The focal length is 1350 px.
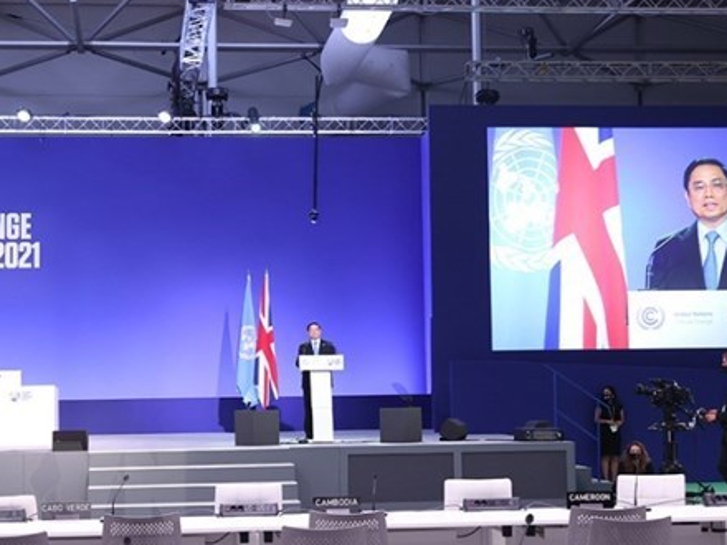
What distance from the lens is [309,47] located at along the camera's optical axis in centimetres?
2186

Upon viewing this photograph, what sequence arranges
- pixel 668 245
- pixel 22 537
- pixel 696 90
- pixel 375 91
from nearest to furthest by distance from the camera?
pixel 22 537, pixel 668 245, pixel 375 91, pixel 696 90

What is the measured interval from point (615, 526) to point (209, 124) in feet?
36.3

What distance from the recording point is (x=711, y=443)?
51.5ft

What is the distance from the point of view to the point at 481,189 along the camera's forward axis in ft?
51.9

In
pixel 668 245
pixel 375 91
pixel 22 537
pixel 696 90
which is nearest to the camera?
pixel 22 537

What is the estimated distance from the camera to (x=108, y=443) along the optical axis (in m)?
14.2

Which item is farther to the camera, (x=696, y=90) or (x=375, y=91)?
(x=696, y=90)

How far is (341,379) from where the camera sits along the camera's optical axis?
16.2 meters

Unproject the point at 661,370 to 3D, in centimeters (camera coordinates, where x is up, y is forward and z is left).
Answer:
(-113, 1561, -343)

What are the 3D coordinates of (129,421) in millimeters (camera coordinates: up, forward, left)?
(-1772, 15888, 2770)

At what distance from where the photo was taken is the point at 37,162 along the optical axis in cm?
1610

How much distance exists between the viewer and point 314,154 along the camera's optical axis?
1633cm

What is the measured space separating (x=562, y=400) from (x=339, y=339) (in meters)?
2.76

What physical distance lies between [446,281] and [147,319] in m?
3.59

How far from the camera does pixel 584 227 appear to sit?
15.8 m

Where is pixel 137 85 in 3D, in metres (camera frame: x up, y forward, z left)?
(3.10, 22.16, 3.72)

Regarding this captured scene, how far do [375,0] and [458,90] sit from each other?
9.30 metres

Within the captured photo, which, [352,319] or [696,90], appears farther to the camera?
[696,90]

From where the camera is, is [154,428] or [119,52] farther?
[119,52]

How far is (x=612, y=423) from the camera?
49.1ft

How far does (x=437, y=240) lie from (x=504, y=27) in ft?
26.5

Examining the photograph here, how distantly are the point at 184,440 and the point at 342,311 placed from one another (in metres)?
2.74
